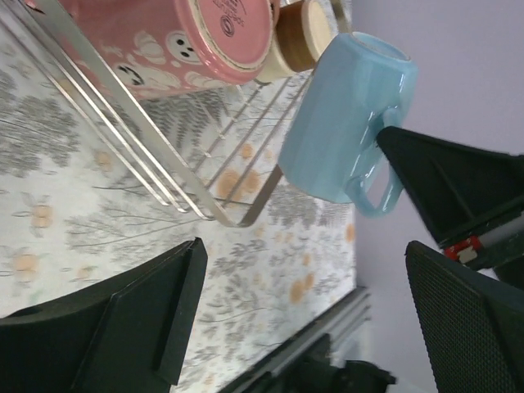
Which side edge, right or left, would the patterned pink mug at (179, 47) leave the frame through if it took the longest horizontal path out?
right
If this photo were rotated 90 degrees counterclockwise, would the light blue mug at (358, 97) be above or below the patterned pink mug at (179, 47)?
above
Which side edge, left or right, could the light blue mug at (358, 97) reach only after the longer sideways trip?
left
